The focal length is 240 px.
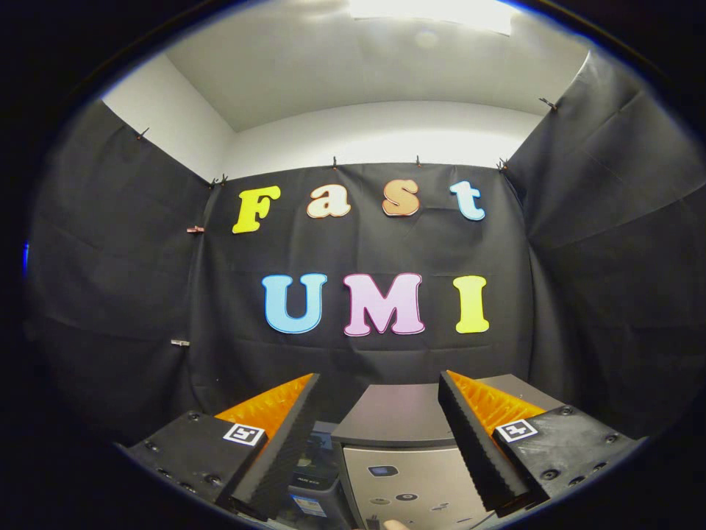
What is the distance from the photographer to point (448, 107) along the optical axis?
5.256 ft

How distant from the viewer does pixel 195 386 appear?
0.93 meters

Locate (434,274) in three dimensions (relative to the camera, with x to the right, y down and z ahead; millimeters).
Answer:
(368, 47, 1052)

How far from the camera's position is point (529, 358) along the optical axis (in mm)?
786

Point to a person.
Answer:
(394,524)

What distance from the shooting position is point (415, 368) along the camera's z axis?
920mm

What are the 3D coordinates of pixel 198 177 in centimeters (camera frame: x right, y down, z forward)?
(-108.4, -69.4, 129.9)

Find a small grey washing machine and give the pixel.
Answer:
(411,472)

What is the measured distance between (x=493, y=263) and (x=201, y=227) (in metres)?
1.65

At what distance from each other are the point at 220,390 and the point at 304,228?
1096 mm

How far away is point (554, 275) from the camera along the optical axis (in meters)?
0.77

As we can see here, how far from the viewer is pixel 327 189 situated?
1.31m

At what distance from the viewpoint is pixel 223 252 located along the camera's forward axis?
1.23 meters

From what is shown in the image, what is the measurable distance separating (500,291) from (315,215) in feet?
3.35

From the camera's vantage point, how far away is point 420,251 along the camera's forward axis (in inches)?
43.44

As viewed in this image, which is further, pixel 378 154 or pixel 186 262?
pixel 378 154

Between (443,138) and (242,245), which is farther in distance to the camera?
(443,138)

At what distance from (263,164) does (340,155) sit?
0.62 meters

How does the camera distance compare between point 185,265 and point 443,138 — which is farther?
point 443,138
